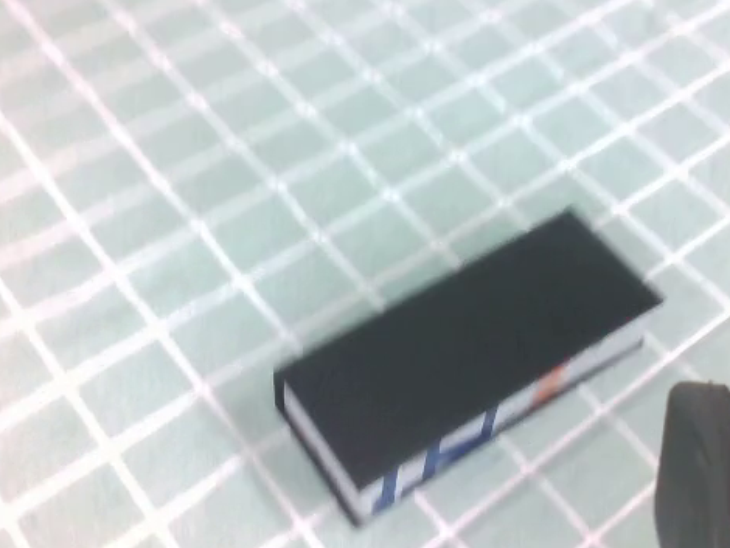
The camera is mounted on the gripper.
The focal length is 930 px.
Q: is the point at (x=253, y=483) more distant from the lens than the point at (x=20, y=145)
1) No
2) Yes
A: 1
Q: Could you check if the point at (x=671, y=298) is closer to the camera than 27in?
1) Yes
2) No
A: 1
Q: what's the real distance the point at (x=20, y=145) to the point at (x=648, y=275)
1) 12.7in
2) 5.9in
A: 1
